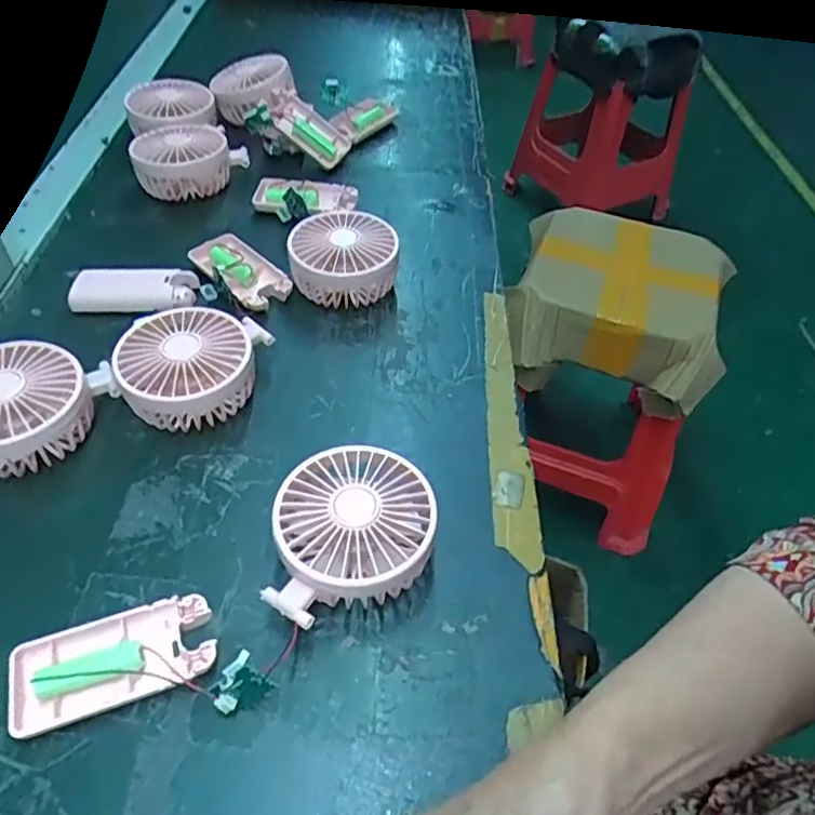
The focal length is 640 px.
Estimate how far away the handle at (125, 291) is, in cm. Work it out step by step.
Edges: (69, 289), (198, 289)
Actual span ≈ 9.9 cm
Apparent span = 198 - 69 = 129 px
Distance from the camera = focal length · actual span / apparent span = 640 · 9.9 / 129 = 49.1 cm
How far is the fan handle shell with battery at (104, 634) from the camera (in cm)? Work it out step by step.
Edges: (7, 710), (217, 640)
Actual span ≈ 11.0 cm
Apparent span = √((217 - 7)² + (710 - 640)²) = 221 px
Distance from the camera = focal length · actual span / apparent span = 640 · 11.0 / 221 = 31.9 cm
